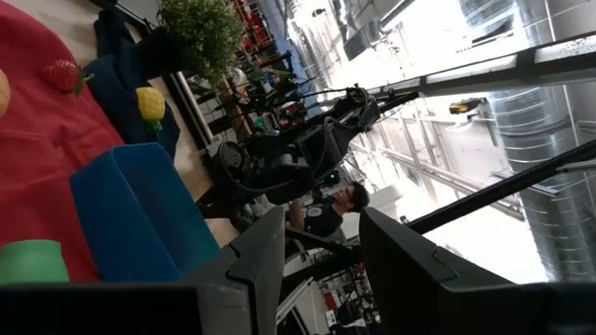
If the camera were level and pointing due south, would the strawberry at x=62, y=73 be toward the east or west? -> East
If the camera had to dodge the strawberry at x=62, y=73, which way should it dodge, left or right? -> Right
